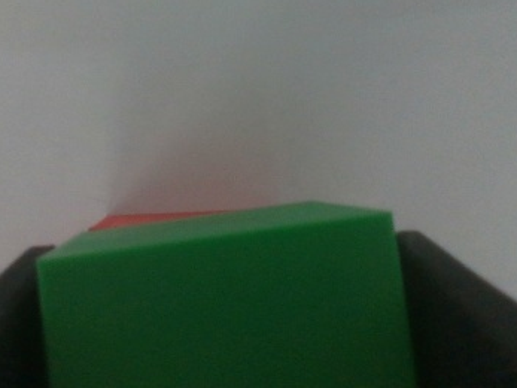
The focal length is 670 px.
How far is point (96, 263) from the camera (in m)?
0.098
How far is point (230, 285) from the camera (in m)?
0.100
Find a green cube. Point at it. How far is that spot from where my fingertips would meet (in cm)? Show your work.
Where the fingertips would meet: at (240, 285), depth ≈ 11.9 cm
Green cube: at (236, 299), depth ≈ 9.9 cm
Forward = object depth − fingertip depth = 9.9 − 11.9 = -2.0 cm
Right of the fingertips ≈ -0.1 cm
Down from the fingertips ≈ -0.3 cm
Distance = √(forward² + right² + down²) = √((-2.0)² + (-0.1)² + (-0.3)²) = 2.0 cm
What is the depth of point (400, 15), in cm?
19.9
